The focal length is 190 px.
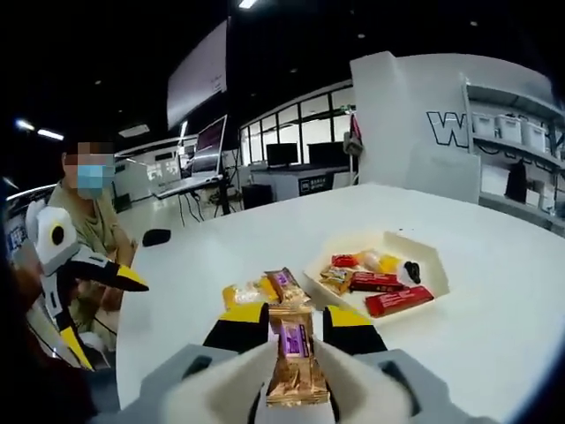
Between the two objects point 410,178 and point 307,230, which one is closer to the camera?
point 307,230

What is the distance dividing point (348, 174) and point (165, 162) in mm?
5245

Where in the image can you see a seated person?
(88, 212)

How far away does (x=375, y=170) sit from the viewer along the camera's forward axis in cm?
230.6

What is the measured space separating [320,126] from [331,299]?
3.885 metres

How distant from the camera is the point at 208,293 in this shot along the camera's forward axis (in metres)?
0.243

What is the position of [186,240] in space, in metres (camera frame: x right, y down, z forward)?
(-0.277, 0.053, 0.431)

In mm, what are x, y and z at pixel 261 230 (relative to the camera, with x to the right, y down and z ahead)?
(-78, 25, 472)

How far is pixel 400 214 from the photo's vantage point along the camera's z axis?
0.512 metres

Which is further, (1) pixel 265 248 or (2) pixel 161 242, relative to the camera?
(2) pixel 161 242

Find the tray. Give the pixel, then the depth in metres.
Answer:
(433, 268), 0.220 metres

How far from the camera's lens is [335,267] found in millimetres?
269

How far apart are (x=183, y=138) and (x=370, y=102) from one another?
207.71 inches

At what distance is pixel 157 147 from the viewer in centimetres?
433.0

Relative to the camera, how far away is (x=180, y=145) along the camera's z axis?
4678 millimetres

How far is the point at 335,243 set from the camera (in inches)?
12.31

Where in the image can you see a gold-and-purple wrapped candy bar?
(294,358)

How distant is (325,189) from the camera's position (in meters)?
2.358

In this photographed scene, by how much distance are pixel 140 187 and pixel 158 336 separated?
617.2 centimetres

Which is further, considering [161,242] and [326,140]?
[326,140]
